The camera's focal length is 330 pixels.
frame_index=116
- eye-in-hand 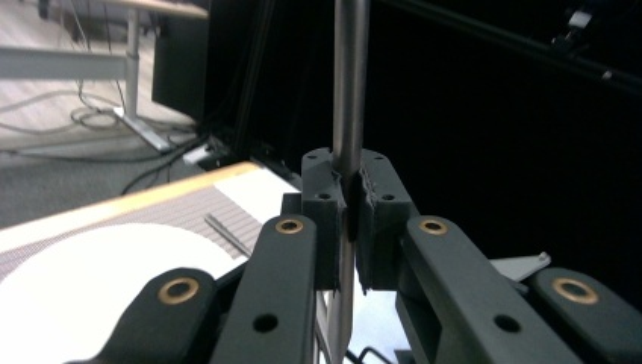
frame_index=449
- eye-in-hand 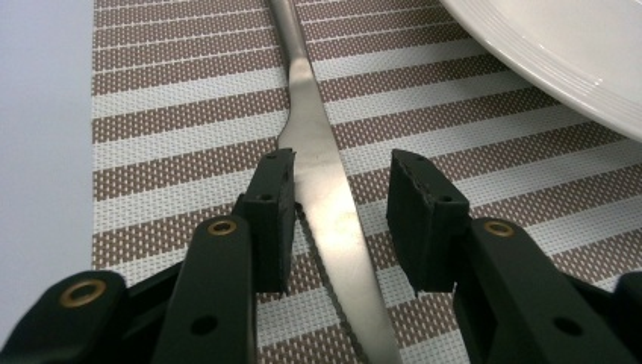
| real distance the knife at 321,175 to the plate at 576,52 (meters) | 0.13 |
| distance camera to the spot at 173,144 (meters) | 0.12 |
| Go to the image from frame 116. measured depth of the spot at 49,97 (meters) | 1.87 |
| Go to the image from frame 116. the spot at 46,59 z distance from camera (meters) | 1.58 |
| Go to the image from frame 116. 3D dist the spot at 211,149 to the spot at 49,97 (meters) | 0.98 |
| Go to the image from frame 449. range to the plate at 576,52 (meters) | 0.14 |
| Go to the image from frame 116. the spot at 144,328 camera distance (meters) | 0.05 |
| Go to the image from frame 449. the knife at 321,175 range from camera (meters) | 0.12 |
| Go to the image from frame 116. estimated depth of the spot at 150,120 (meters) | 2.00 |
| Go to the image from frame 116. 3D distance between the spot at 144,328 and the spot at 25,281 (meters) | 0.33 |
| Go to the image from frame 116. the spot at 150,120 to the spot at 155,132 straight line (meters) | 0.16 |
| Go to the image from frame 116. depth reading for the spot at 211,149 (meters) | 1.86 |
